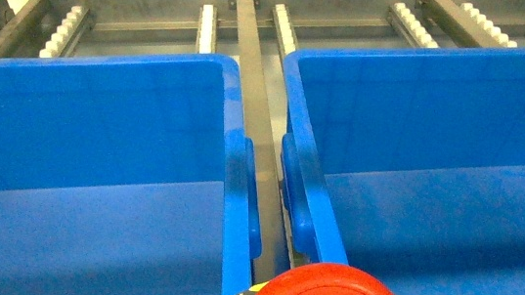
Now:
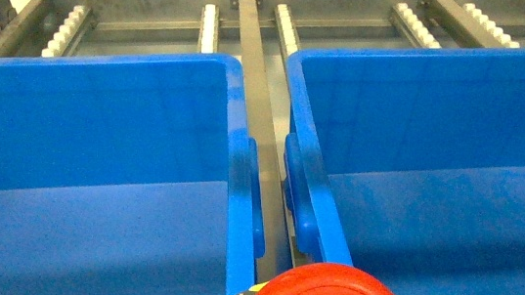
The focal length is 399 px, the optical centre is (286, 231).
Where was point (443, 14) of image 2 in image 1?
[441, 13]
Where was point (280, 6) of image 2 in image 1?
[278, 6]
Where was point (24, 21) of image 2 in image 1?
[22, 21]
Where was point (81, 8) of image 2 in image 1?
[79, 8]
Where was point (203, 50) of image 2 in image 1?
[201, 50]
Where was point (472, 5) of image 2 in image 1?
[470, 4]
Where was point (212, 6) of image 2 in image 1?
[210, 6]
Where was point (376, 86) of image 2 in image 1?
[373, 86]
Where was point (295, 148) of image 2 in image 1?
[292, 149]
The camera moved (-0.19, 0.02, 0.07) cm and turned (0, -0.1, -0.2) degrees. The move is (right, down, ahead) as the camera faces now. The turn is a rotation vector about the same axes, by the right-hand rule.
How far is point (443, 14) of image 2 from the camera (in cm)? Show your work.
Same point in image 1: (441, 13)
Lens distortion: small
Corrected for the turn = (441, 13) rotated by (0, 0.1, 0.2) degrees = (443, 13)
Shift in y = 13 − 14 = -1 px, too small to triangulate
Depth ≈ 87.2 cm
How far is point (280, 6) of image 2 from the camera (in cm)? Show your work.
Same point in image 1: (278, 6)
Lens distortion: small
Corrected for the turn = (278, 6) rotated by (0, 0.1, 0.2) degrees = (279, 6)
Shift in x = 279 − 280 = -1 px, too small to triangulate
Depth ≈ 89.1 cm
